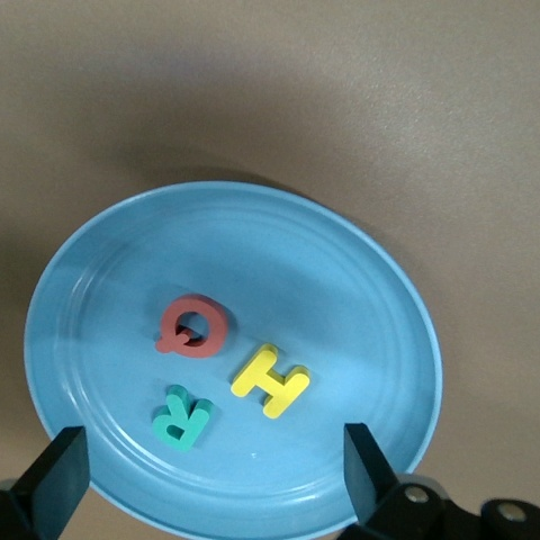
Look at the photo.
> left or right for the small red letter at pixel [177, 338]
left
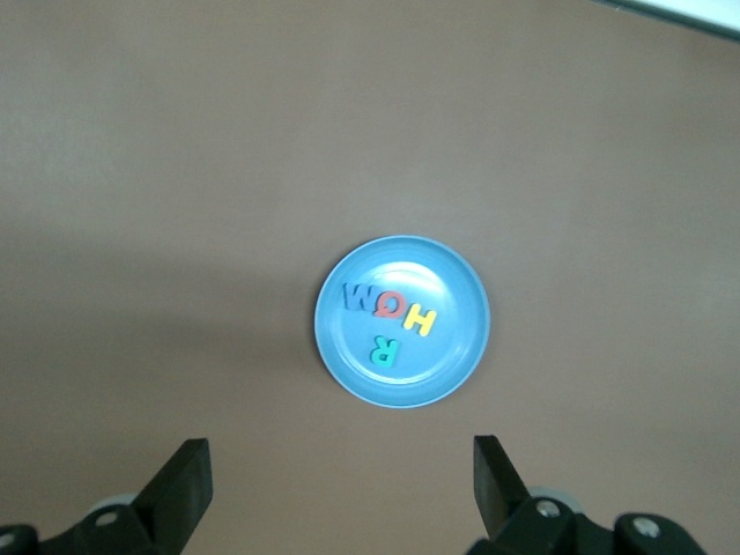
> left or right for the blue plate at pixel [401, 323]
right
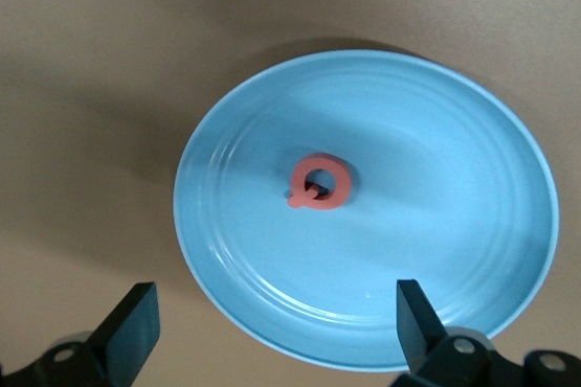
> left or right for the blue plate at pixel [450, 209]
right
